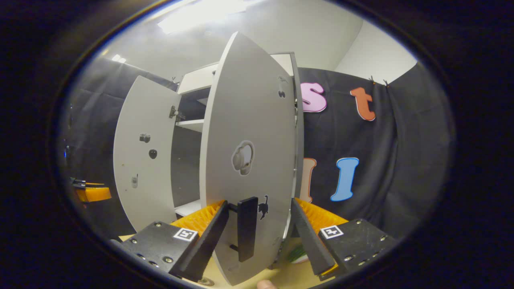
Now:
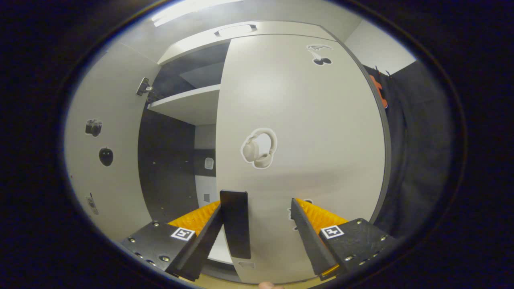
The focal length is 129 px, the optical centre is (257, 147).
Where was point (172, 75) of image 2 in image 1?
[191, 100]
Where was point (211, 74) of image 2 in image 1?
hidden
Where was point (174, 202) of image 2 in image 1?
[188, 185]
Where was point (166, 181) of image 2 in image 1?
[185, 170]
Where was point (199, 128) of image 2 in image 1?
hidden
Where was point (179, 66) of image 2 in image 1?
[195, 96]
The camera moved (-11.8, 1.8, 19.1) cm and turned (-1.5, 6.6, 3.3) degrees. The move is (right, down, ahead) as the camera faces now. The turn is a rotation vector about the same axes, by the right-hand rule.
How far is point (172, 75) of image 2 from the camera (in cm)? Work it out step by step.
In image 1: (191, 100)
Lens distortion: too large to triangulate
Estimated depth ≈ 28.3 cm
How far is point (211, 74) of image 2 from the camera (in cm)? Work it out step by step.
In image 1: hidden, so can't triangulate
Estimated depth ≈ 34.9 cm
